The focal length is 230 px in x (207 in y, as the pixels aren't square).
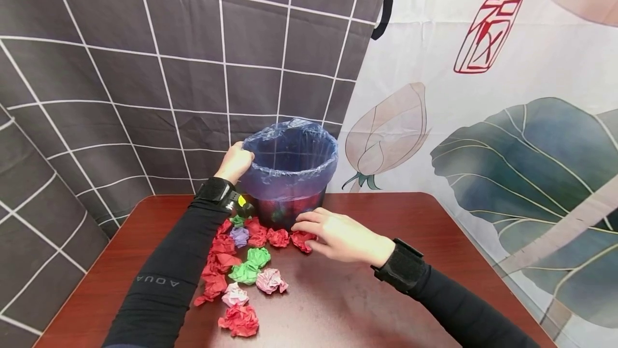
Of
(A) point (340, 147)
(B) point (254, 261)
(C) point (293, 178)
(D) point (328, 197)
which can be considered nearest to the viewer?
(C) point (293, 178)

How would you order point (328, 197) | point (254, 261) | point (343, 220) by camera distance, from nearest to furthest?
point (343, 220) → point (254, 261) → point (328, 197)

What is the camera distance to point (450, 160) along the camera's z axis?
0.724 meters

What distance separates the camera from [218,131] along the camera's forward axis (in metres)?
0.590

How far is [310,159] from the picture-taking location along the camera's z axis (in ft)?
2.222

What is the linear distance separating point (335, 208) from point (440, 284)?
0.433 m

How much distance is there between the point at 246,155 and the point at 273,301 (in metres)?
0.357

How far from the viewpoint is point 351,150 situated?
0.694m

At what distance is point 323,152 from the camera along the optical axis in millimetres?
618

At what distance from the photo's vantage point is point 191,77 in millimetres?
488

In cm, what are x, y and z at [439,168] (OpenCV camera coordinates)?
(44.5, -2.1, 75.7)

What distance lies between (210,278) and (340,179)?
19.15 inches

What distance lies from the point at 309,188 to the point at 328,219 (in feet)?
0.411

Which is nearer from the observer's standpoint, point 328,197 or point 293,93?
point 293,93

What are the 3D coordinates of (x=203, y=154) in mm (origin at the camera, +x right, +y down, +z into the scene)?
(-288, -62, 638)

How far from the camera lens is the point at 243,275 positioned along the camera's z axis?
0.503 meters

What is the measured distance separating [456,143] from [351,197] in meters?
0.375

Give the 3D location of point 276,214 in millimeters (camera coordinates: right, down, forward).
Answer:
(-78, 119, 592)

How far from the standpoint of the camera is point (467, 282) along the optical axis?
54.4 cm

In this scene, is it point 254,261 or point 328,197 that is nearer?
point 254,261

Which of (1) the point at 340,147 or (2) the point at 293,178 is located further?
(1) the point at 340,147

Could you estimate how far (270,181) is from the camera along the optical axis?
0.467 m

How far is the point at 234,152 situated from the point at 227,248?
0.270 meters
